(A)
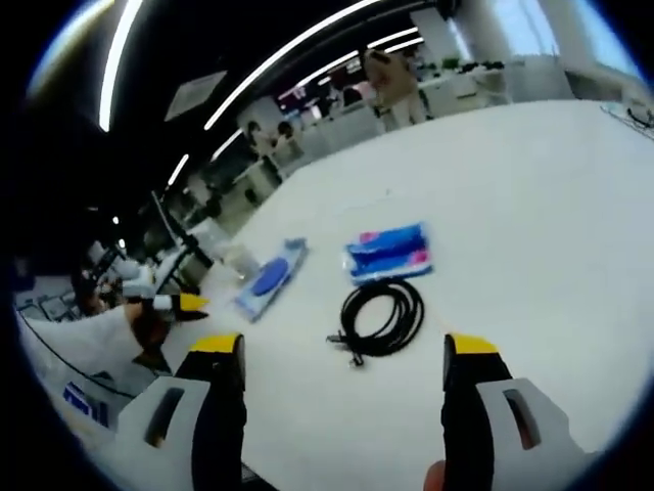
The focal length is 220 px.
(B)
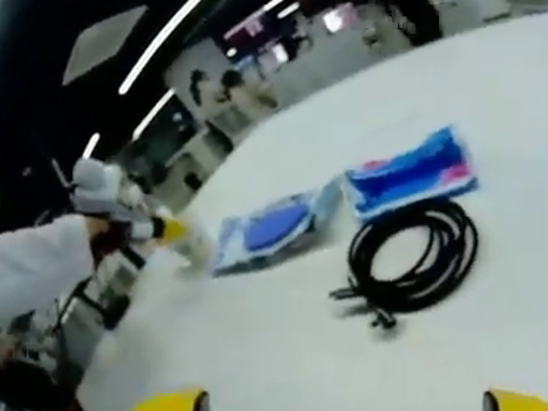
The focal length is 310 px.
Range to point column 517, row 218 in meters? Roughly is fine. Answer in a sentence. Point column 517, row 218 is at a depth of 0.2 m.
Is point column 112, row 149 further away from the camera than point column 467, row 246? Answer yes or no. yes
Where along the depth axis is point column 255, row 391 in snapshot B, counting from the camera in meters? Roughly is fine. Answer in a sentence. Point column 255, row 391 in snapshot B lies at roughly 0.2 m from the camera.
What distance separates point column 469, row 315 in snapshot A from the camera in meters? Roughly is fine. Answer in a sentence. The distance from the camera to point column 469, row 315 in snapshot A is 0.2 m.
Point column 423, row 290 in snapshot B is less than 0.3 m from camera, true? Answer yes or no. yes
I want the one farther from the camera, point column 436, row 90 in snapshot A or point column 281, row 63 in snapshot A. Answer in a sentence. Between point column 436, row 90 in snapshot A and point column 281, row 63 in snapshot A, the one lying at greater depth is point column 281, row 63 in snapshot A.
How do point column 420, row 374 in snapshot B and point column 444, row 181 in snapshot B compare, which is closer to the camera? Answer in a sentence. In the depth comparison of point column 420, row 374 in snapshot B and point column 444, row 181 in snapshot B, the closer one is point column 420, row 374 in snapshot B.
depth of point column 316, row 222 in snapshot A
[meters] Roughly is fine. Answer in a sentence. The camera sees point column 316, row 222 in snapshot A at a depth of 0.6 m.
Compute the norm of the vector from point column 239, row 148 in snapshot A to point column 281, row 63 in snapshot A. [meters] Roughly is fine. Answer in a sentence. In the real scene, point column 239, row 148 in snapshot A and point column 281, row 63 in snapshot A are separated by 2.2 m, point to point.
